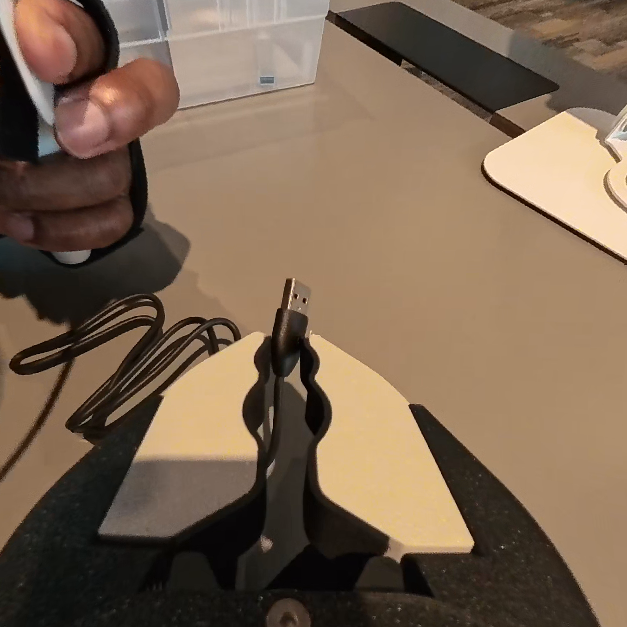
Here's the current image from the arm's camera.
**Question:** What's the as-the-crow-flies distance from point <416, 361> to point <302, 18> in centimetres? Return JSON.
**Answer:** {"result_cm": 30.4}

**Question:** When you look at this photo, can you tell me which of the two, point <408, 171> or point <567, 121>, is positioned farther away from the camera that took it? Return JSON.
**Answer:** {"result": "point <567, 121>"}

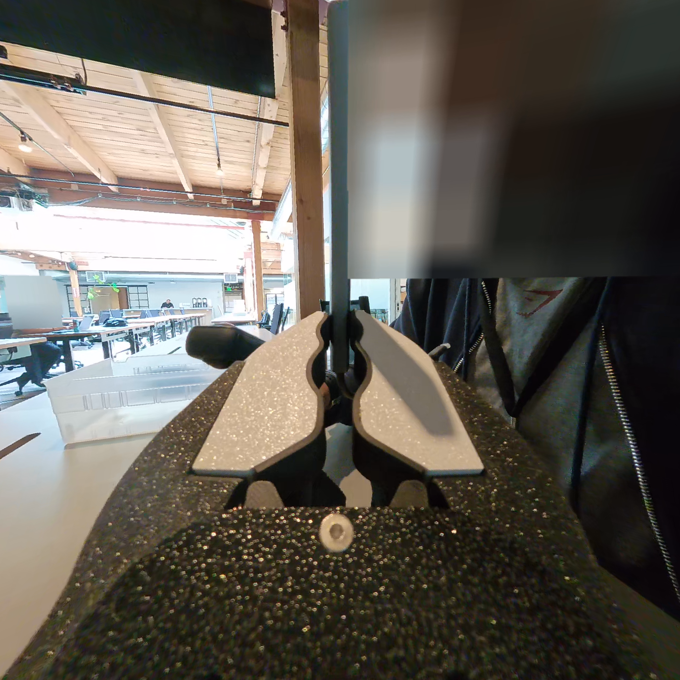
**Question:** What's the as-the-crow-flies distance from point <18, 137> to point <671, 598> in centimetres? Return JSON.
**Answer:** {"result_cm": 686.8}

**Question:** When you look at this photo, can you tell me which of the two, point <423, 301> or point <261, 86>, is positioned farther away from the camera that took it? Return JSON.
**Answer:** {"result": "point <261, 86>"}

